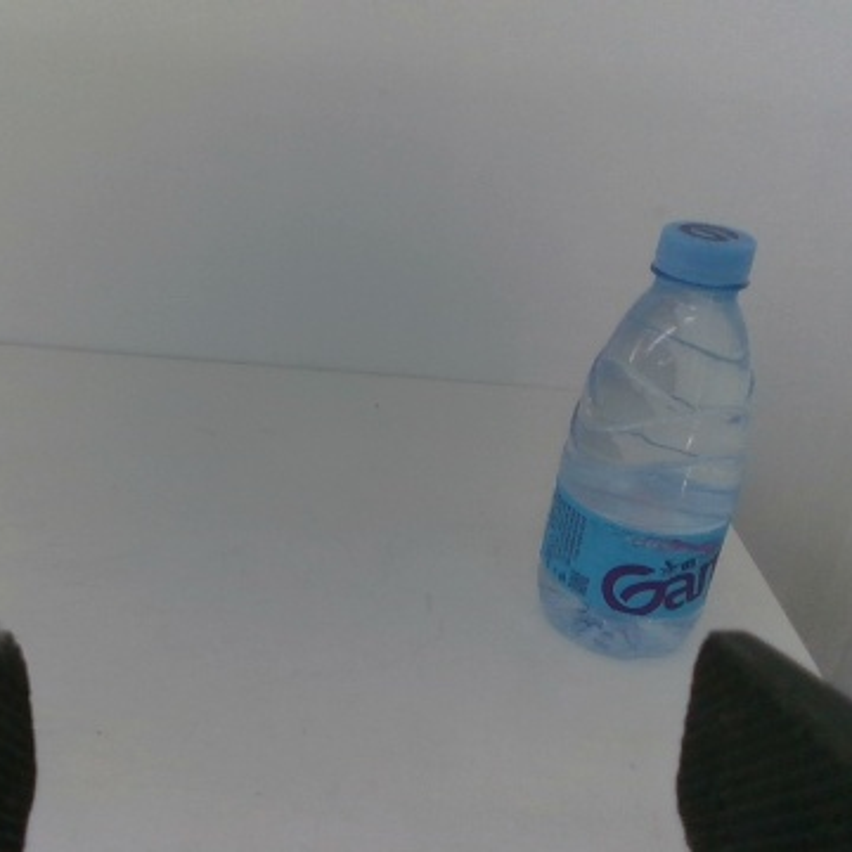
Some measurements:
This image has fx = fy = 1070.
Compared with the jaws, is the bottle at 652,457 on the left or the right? Right.
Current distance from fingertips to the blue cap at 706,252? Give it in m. 0.271 metres.
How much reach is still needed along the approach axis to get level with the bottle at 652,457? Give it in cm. 24.8 centimetres.
